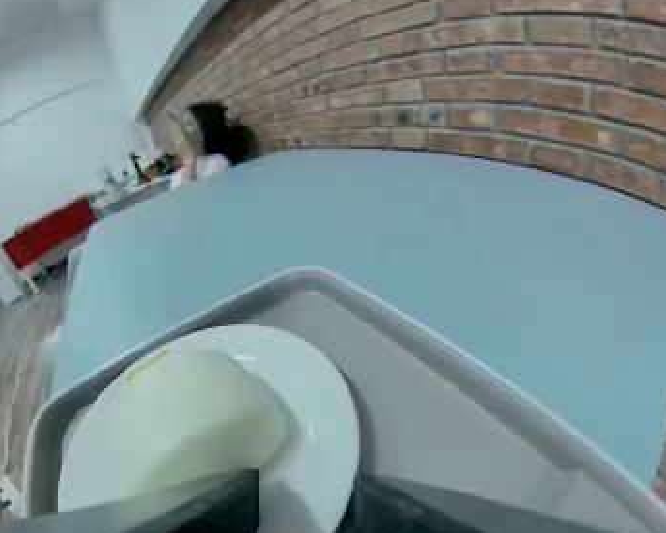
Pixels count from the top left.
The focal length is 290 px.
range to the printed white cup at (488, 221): Not in view.
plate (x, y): (317, 429)
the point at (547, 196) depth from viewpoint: 15.9 inches.
